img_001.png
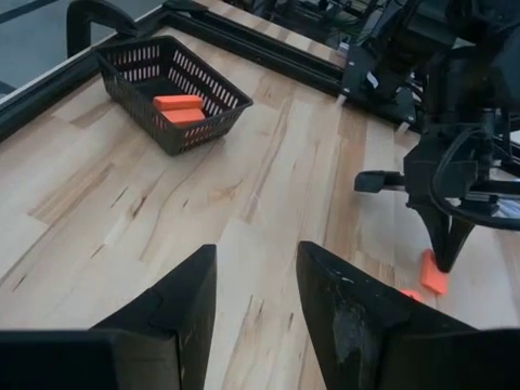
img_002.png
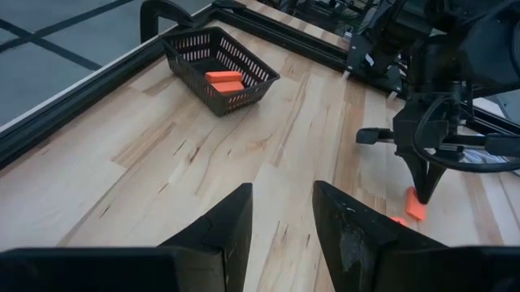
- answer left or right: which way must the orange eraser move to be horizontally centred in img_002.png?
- Left.
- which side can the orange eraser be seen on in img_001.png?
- Right.
